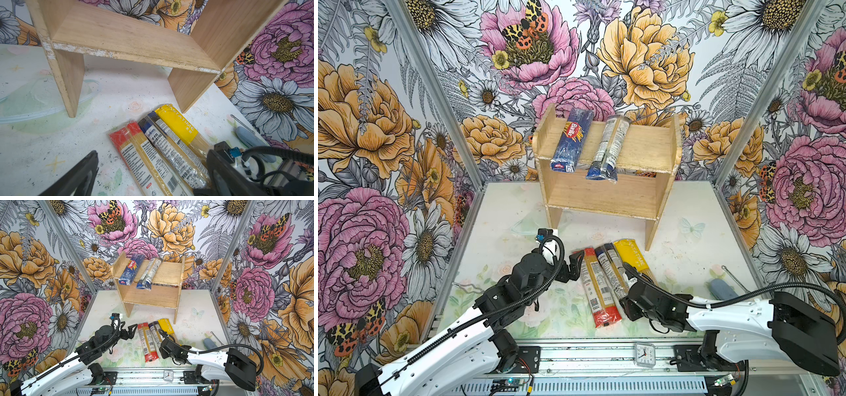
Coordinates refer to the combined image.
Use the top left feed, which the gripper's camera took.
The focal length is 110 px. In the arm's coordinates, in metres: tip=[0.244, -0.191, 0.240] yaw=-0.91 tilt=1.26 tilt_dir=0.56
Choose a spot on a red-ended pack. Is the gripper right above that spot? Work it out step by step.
Red-ended pack: pixel (136, 153)
Where the gripper would land: (119, 191)
Gap right in the picture ≈ 0.024 m
Gap up in the picture ≈ 0.069 m
Picture right, in the arm's axes = (cos(yaw), sin(yaw)) = (cos(-0.91), sin(-0.91)) = (0.614, -0.790)
Picture up, in the arm's axes = (-sin(yaw), cos(yaw)) = (0.790, 0.614)
Move = gap right · picture right + gap up · picture up = 0.024 · (0.614, -0.790) + 0.069 · (0.790, 0.614) = (0.069, 0.023) m
Goal = tip + move = (0.244, -0.191) + (0.069, 0.023) = (0.313, -0.168) m
Length of the move = √(0.069² + 0.023²) = 0.073 m
Lined up (within 0.02 m)? 0.073 ≥ 0.02, so no
